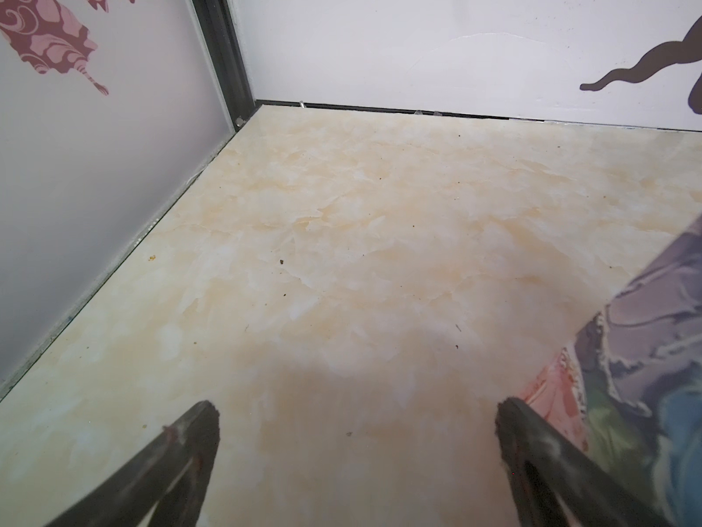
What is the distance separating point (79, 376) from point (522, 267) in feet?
1.006

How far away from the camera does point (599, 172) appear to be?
28.8 centimetres

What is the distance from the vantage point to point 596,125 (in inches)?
14.65

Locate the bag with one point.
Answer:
(680, 365)

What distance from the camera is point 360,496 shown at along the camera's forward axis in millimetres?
145

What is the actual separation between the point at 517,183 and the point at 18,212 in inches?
16.66

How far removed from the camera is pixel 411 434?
159 millimetres

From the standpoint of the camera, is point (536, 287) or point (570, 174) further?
point (570, 174)

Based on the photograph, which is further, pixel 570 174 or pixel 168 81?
pixel 168 81

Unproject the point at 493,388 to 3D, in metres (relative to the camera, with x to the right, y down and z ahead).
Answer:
(0.082, 0.067, 0.172)

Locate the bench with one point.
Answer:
[339,218]

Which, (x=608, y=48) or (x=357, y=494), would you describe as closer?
(x=357, y=494)

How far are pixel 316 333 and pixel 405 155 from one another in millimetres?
214

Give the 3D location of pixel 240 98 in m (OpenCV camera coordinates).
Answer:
(-0.161, -0.225, 0.420)

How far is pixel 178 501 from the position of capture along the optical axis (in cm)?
8.2

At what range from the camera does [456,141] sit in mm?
331

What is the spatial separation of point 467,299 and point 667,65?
1.245ft

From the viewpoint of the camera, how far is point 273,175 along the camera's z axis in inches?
12.01

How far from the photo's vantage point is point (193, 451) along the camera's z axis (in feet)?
0.282
